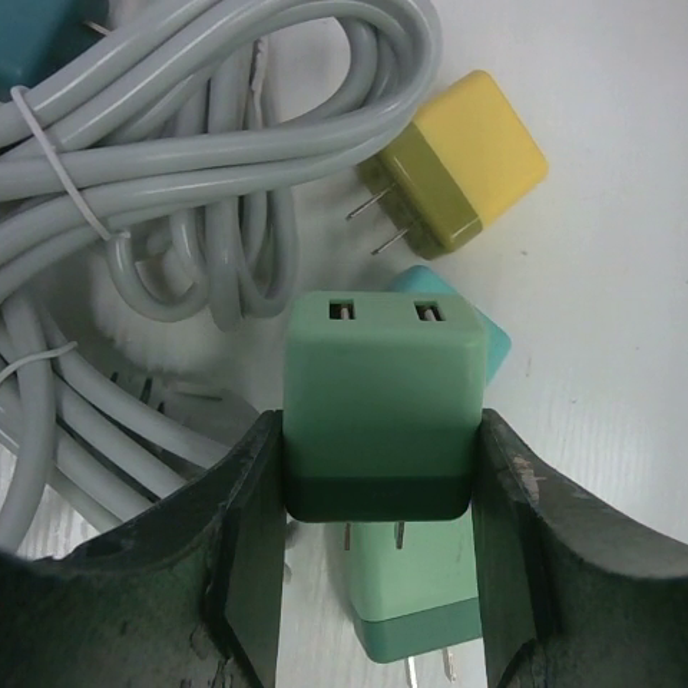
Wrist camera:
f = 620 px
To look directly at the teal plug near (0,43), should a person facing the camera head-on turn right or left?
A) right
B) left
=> A
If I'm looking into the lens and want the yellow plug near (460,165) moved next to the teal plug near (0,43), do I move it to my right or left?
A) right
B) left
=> A
